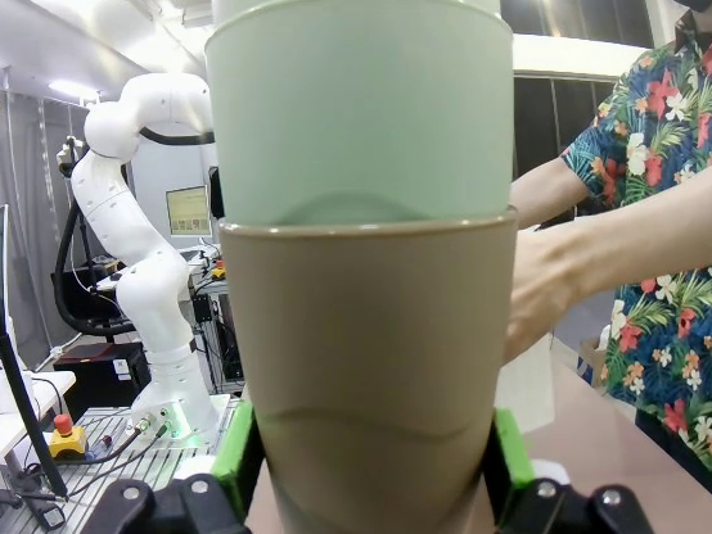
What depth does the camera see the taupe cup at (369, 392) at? ~3.7 inches.
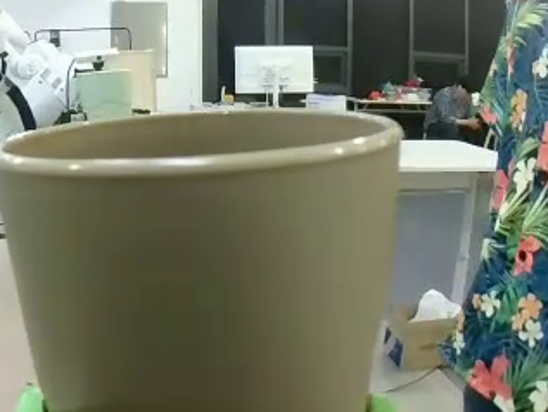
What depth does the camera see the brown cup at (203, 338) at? ~3.3 inches.
